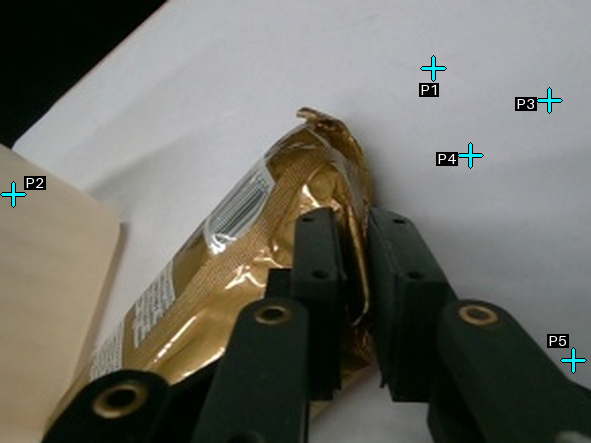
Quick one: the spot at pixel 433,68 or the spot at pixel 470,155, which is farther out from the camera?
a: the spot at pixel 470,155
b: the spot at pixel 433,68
b: the spot at pixel 433,68
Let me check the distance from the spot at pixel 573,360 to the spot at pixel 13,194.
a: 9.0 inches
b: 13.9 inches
a: 9.0 inches
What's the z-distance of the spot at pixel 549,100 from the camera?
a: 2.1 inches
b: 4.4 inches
b: 4.4 inches
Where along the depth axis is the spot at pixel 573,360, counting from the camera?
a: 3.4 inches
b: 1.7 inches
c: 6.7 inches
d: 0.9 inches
a: 3.4 inches
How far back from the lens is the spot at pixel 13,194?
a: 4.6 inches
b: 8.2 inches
b: 8.2 inches
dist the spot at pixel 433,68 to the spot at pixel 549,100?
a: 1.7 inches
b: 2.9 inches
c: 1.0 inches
a: 1.7 inches
